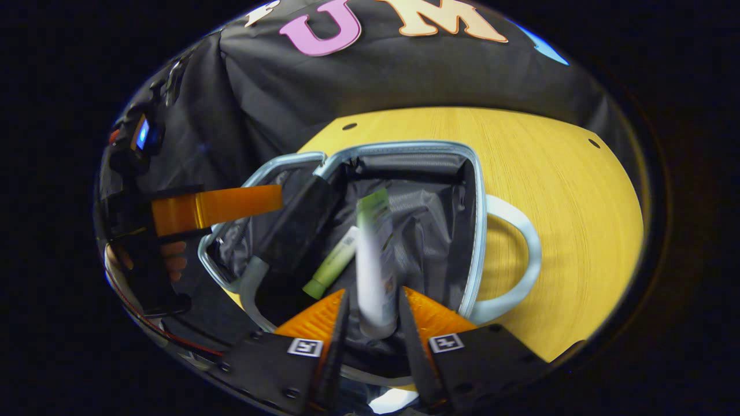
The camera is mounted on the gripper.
### How far does the camera sit from pixel (406, 119)? (in inches)
19.1 in

### How far does the camera sit from pixel (337, 231)? (in inches)
10.7 in

### How far does the camera sit from pixel (336, 108)? (in inches)
23.8 in

### How far does the camera sit from pixel (346, 257)? (in inches)
9.3 in

